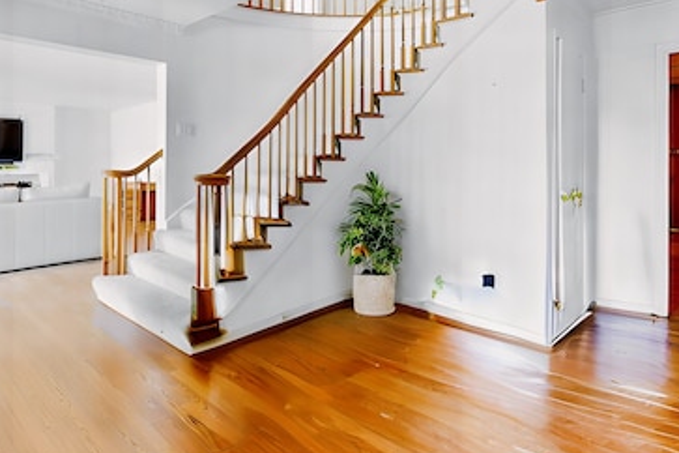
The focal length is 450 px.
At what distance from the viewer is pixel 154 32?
4.13 m

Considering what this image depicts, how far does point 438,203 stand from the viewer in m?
3.78

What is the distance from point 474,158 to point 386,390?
1.83 m

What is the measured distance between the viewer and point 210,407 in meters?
2.46

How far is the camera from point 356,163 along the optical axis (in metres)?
3.97

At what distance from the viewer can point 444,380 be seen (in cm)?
283

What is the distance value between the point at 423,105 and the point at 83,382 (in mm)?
3138

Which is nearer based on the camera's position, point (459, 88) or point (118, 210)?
point (459, 88)

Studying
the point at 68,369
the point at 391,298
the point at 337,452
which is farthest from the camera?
the point at 391,298

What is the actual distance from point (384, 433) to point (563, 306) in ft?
6.05

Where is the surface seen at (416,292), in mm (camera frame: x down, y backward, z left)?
(528, -4021, -635)

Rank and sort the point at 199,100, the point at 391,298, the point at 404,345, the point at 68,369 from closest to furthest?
the point at 68,369 < the point at 404,345 < the point at 391,298 < the point at 199,100

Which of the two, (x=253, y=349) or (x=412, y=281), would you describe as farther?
(x=412, y=281)

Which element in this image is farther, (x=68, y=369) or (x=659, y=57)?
(x=659, y=57)

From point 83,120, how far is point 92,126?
213mm

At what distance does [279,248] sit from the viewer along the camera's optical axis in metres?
3.51

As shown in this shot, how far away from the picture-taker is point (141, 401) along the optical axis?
98.0 inches

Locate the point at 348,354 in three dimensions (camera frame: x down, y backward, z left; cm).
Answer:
(82, -317, -4)

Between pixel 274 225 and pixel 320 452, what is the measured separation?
1673 millimetres

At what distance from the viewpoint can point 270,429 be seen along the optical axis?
90.3 inches

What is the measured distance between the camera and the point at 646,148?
149 inches

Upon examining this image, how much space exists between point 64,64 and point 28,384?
13.2ft

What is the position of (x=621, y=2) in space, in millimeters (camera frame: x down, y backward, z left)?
(-1849, -3563, -2298)
